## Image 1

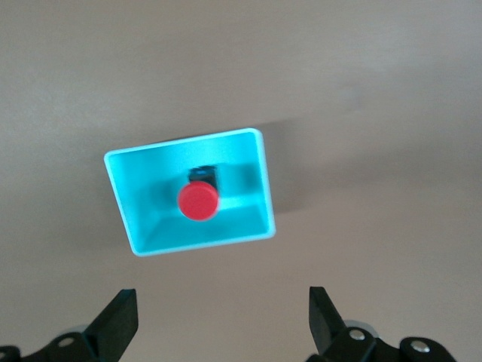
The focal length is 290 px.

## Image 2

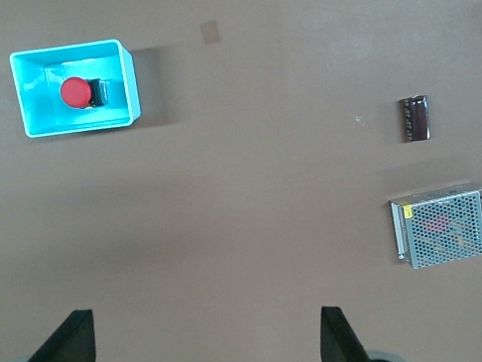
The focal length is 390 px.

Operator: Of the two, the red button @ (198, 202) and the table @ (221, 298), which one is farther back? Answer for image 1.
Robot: The table is the more distant one.
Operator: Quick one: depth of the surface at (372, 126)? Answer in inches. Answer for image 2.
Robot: Close to 22.2 inches.
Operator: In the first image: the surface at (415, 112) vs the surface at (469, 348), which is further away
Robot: The surface at (469, 348) sits farther back.
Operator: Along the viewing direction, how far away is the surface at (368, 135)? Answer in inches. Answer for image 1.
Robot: Roughly 12.9 inches from the viewpoint.
